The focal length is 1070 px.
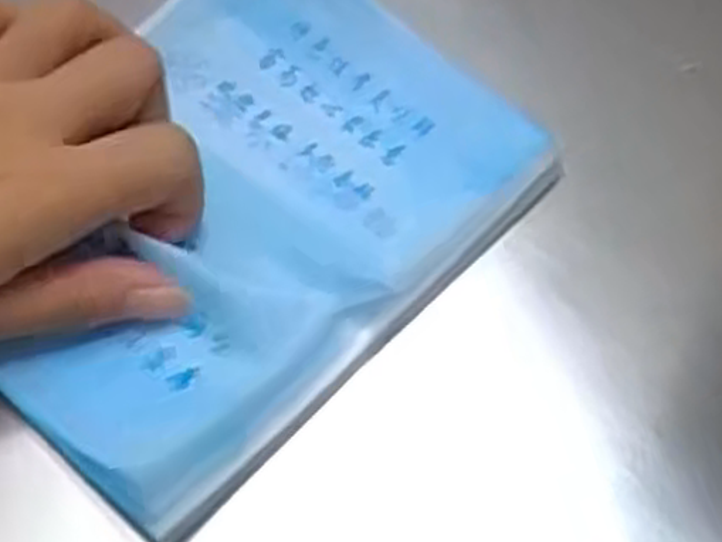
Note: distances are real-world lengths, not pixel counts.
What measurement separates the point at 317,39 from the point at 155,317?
0.107m

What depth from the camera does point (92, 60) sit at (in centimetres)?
29.1

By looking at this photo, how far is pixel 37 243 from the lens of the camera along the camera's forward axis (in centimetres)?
26.7

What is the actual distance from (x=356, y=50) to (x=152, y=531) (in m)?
0.160

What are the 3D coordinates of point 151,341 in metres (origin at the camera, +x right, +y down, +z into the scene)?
(-0.056, 0.018, 0.287)

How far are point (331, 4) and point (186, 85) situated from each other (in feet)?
0.172

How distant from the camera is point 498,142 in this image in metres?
0.313

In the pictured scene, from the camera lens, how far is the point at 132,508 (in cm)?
25.7

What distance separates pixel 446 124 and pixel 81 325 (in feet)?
0.401

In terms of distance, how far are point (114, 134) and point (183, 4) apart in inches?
2.84

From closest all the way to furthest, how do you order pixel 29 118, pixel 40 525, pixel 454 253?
pixel 29 118 < pixel 454 253 < pixel 40 525

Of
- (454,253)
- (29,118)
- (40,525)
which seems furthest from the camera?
(40,525)

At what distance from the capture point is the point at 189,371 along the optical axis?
0.935 ft

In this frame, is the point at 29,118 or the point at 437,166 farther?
the point at 437,166

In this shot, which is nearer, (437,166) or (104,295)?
(104,295)

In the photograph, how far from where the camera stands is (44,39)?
29.4cm

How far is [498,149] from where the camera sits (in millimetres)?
312

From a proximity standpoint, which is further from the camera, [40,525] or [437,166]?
[40,525]

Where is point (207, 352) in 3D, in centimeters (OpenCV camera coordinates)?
(-4.1, 2.1, 28.7)

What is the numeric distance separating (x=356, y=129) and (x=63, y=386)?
0.375ft

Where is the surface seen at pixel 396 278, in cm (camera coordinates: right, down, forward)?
(1.0, 0.2, 29.4)

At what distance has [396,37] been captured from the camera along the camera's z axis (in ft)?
1.099

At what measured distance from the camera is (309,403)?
28.4cm
